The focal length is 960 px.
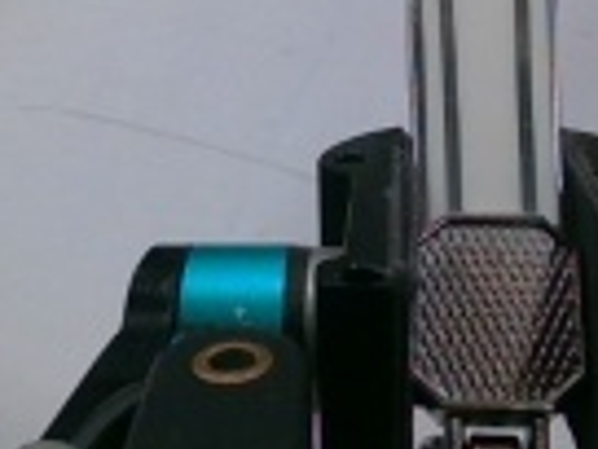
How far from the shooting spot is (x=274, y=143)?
34.5 cm

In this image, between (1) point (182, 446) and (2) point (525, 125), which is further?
(2) point (525, 125)

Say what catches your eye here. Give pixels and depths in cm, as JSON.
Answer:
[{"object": "shiny metal clip", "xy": [477, 37], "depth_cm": 9.0}]

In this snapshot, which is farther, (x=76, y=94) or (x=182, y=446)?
(x=76, y=94)

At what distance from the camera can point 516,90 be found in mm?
88

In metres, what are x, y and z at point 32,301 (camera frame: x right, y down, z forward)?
(-0.082, 0.024, 0.309)

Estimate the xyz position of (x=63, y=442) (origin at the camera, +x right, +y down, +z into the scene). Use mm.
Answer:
(-16, 15, 70)

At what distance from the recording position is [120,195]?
13.13 inches

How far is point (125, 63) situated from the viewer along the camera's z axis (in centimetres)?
37.2

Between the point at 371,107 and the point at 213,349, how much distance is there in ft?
0.95

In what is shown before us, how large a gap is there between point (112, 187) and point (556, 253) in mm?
266

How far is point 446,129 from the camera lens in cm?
8.8

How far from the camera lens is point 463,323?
0.09m

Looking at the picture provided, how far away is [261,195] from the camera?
33.0cm

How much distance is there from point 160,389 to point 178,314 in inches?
0.64

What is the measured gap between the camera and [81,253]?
0.32 metres

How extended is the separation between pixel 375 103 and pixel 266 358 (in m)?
0.29
